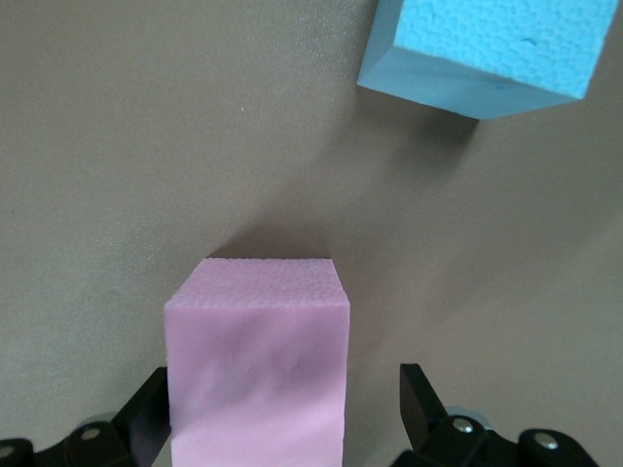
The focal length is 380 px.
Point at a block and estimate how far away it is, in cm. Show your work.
Pixel: (256, 328)
Edge pixels: (167, 362), (346, 362)
Span in the image = 346 - 167 = 179 px
True span: about 5.5 cm
Depth = focal length * true span / span in the image = 380 * 5.5 / 179 = 11.7 cm
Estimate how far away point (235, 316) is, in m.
0.114
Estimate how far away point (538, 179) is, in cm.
17.4
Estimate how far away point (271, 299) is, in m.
0.120
